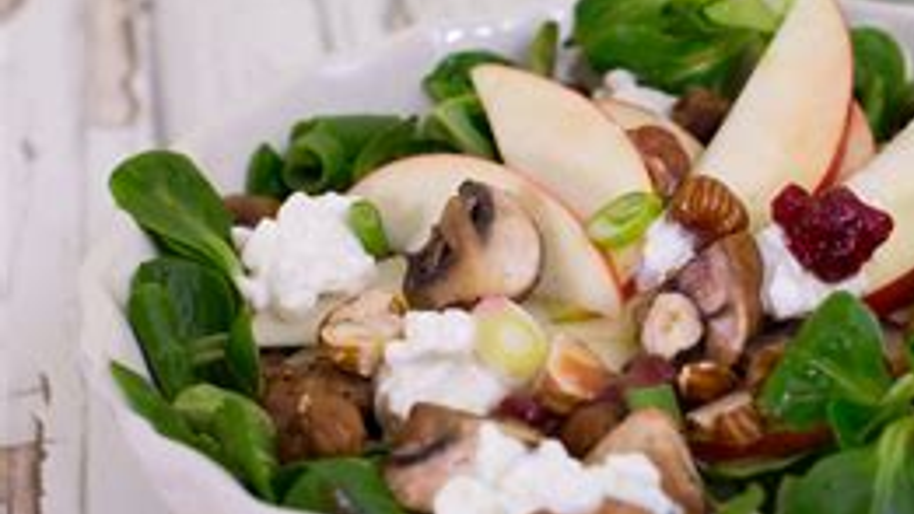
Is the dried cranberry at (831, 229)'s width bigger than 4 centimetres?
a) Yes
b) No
b)
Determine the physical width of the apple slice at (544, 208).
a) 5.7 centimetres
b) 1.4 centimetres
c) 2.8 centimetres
c)
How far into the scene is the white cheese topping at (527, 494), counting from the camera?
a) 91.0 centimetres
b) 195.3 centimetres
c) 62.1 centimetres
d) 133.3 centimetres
c)
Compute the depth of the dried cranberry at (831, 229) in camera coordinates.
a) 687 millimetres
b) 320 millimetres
a)
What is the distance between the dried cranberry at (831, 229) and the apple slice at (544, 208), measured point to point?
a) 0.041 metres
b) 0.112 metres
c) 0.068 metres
c)
